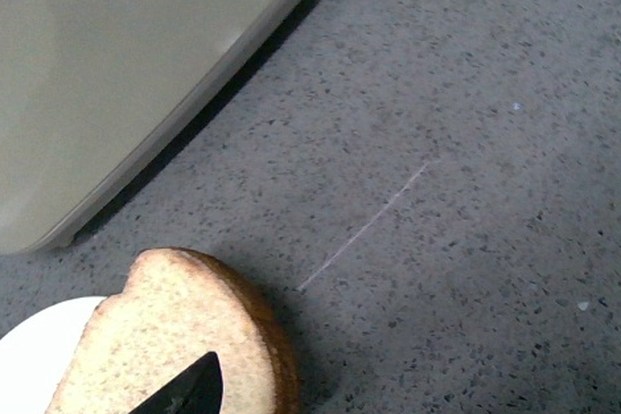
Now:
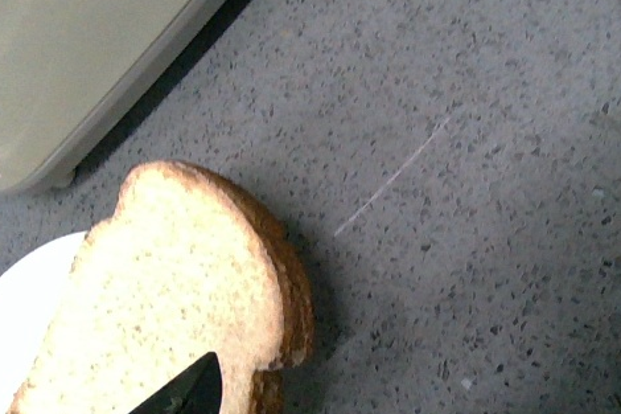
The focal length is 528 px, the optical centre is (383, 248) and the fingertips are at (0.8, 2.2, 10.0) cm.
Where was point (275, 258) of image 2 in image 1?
[268, 342]
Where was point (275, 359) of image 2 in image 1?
out of view
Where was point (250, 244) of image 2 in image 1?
[246, 328]
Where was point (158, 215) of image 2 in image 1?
[164, 295]
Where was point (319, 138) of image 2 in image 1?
[302, 220]
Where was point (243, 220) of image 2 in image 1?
[241, 307]
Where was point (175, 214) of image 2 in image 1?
[179, 296]
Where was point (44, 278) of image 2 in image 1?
[50, 336]
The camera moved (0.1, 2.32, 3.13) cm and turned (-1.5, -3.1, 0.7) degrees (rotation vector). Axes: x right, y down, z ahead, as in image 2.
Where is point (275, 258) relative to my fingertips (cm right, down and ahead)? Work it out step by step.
In image 1: (268, 342)
Lens distortion: small
Without the rotation = (268, 342) rotated by (1.5, 3.1, -0.7) degrees = (299, 328)
Shift in y = 328 - 258 = 70 px
Pixels from centre = 328 - 248 = 80 px
Depth = (focal length * move down - pixels from centre * move ahead) / shift = (528 * 2.32 - 80 * 3.13) / 70 = (1224.96 - 250.4) / 70 = 974.56 / 70 = 13.9 cm
Right of the camera = (x - centre x) * depth / focal length = (275 - 383) * 13.9 / 528 = -2.8 cm
Down from the camera = (y - centre y) * depth / focal length = (258 - 248) * 13.9 / 528 = 0.3 cm
Offset = (right, down, depth) - fingertips = (-2.8, 0.3, 13.9) - (0.8, 2.2, 10.0) = (-3.6, -1.9, 3.9) cm
Between the fingers? no
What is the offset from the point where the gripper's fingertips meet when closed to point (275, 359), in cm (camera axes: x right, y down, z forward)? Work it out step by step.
In image 1: out of view, so can't triangulate
Depth by eye ≈ 13.0 cm
Right of the camera = (x - centre x) * depth / focal length = (275 - 383) * 13.0 / 528 = -2.7 cm
Down from the camera = (y - centre y) * depth / focal length = (359 - 248) * 13.0 / 528 = 2.7 cm
Offset = (right, down, depth) - fingertips = (-2.7, 2.7, 13.0) - (0.8, 2.2, 10.0) = (-3.5, 0.5, 3.0) cm
Between the fingers? no
